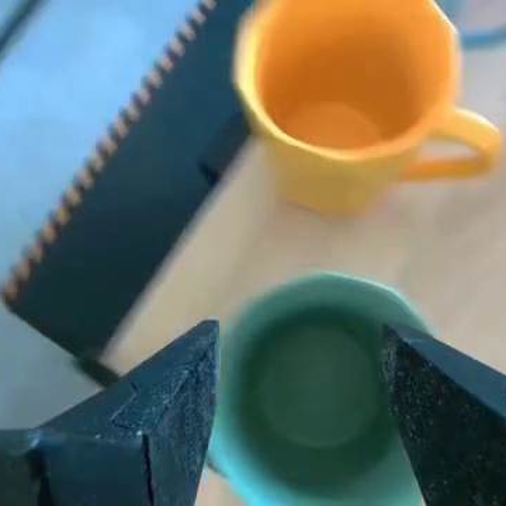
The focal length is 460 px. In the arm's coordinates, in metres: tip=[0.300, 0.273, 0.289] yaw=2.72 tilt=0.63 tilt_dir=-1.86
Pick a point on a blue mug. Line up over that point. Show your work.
Blue mug: at (488, 37)
Going straight down, the gripper lands at: (301, 365)
Offset right in the image: about 0.122 m
Offset up in the image: about 0.199 m
Image right, in the arm's axes = (cos(yaw), sin(yaw)) = (cos(2.72), sin(2.72)) = (-0.912, 0.409)
Image up, in the arm's axes = (-sin(yaw), cos(yaw)) = (-0.409, -0.912)
Move = offset right * image right + offset up * image up = 0.122 * (-0.912, 0.409) + 0.199 * (-0.409, -0.912) = (-0.193, -0.132) m
Goal = tip + move = (0.300, 0.273) + (-0.193, -0.132) = (0.107, 0.141) m
Length of the move = sqrt((-0.193)^2 + (-0.132)^2) = 0.234 m
Lined up before moving (within 0.02 m)? 0.234 >= 0.02, so no
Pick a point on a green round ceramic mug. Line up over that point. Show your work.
Green round ceramic mug: at (276, 416)
Going straight down, the gripper lands at: (301, 365)
Offset right in the image: about -0.010 m
Offset up in the image: about -0.022 m
Image right, in the arm's axes = (cos(yaw), sin(yaw)) = (cos(2.72), sin(2.72)) = (-0.912, 0.409)
Image up, in the arm's axes = (-sin(yaw), cos(yaw)) = (-0.409, -0.912)
Move = offset right * image right + offset up * image up = -0.010 * (-0.912, 0.409) + (-0.022) * (-0.409, -0.912) = (0.018, 0.016) m
Goal = tip + move = (0.300, 0.273) + (0.018, 0.016) = (0.318, 0.289) m
Length of the move = sqrt(0.018^2 + 0.016^2) = 0.024 m
Lined up before moving (within 0.02 m)? 0.024 >= 0.02, so no
